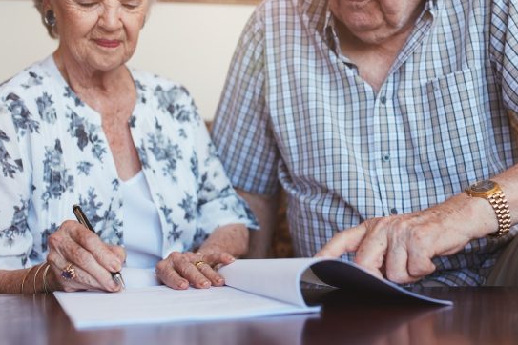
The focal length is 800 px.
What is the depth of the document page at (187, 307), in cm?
101.2
